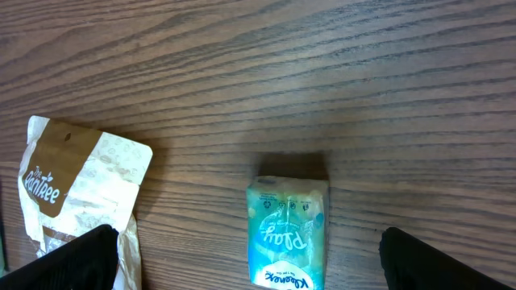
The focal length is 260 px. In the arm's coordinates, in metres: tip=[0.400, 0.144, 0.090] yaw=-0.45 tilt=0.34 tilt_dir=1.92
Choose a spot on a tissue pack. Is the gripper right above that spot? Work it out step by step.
Tissue pack: at (289, 234)
Spot straight below the gripper: (285, 177)
Gap right in the picture ≈ 0.007 m
Gap up in the picture ≈ -0.028 m
Picture right, in the arm's axes = (cos(yaw), sin(yaw)) = (cos(-0.45), sin(-0.45)) = (0.900, -0.435)
Picture up, in the arm's axes = (-sin(yaw), cos(yaw)) = (0.435, 0.900)
Move = gap right * picture right + gap up * picture up = 0.007 * (0.900, -0.435) + (-0.028) * (0.435, 0.900) = (-0.006, -0.028) m
Target = tip + move = (0.400, 0.144) + (-0.006, -0.028) = (0.394, 0.116) m
Distance to move = sqrt((-0.006)^2 + (-0.028)^2) = 0.029 m
Lined up (within 0.02 m)? 0.029 >= 0.02, so no
